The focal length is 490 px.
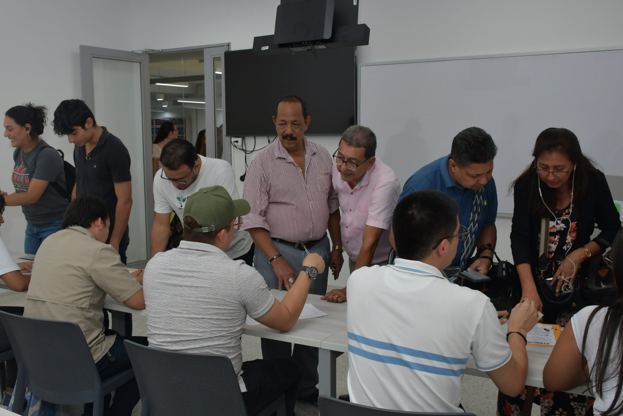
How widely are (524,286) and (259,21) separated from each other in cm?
376

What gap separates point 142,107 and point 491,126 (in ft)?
12.2

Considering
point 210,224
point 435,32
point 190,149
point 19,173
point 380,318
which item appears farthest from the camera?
point 435,32

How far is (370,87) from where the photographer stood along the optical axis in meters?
4.35

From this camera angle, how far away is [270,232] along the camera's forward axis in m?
2.61

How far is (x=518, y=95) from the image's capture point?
3.82m

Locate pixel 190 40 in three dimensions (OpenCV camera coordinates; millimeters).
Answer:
(-1272, -1767, 5195)

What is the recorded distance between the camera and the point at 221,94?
5164 mm

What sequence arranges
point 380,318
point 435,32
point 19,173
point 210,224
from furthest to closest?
point 435,32 > point 19,173 > point 210,224 > point 380,318

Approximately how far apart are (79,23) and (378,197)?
4.30 meters

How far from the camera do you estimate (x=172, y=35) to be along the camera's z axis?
5.31 metres

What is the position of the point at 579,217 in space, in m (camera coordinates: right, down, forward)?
(1.13, 0.04, 2.07)

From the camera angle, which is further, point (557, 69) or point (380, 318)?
point (557, 69)

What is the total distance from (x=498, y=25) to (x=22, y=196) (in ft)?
12.1

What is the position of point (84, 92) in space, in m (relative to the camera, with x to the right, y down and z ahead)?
(-2.32, -1.18, 5.02)

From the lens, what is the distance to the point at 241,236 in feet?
9.52

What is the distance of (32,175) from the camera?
3377 millimetres

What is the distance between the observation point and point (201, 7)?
16.8 feet

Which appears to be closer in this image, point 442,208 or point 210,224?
point 442,208

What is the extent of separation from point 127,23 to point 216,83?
1.37 meters

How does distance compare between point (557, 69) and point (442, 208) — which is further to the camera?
point (557, 69)

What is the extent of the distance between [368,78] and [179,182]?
231 cm

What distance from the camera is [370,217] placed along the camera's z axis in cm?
228
